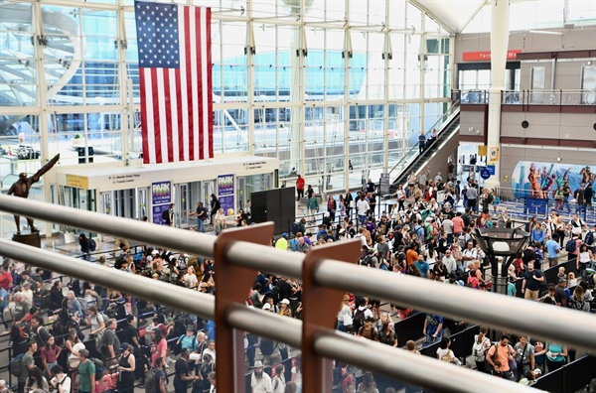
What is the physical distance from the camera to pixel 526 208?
31.5 meters

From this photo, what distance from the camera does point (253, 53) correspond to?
34594 millimetres

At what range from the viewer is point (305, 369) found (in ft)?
4.52

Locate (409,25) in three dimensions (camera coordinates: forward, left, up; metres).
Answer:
(42.62, -6.35, 9.74)

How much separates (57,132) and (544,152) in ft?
74.3

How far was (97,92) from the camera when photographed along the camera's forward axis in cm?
2939

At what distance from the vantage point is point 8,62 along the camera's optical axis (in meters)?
26.6

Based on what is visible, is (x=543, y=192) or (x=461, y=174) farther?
(x=461, y=174)

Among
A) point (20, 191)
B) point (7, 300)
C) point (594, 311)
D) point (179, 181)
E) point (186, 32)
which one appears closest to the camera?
point (7, 300)

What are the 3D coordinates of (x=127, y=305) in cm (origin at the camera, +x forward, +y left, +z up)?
(193, 44, -28)

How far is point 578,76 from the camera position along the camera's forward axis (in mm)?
37844

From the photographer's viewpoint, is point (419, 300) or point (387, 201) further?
point (387, 201)

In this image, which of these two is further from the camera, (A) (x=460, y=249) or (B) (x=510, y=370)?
(A) (x=460, y=249)

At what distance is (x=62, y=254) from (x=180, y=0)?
31.2 m

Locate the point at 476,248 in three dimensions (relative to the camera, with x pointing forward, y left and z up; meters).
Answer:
(20.47, -4.87, -1.42)

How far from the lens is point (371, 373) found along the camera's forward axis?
1337mm

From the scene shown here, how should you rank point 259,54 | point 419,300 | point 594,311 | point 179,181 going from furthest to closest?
point 259,54, point 179,181, point 594,311, point 419,300

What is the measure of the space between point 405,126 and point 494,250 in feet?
96.2

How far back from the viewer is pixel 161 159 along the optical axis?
23.6 m

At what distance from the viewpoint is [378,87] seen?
41.6 m

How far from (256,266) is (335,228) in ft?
82.2

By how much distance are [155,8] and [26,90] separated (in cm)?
752

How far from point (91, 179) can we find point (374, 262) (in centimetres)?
1170
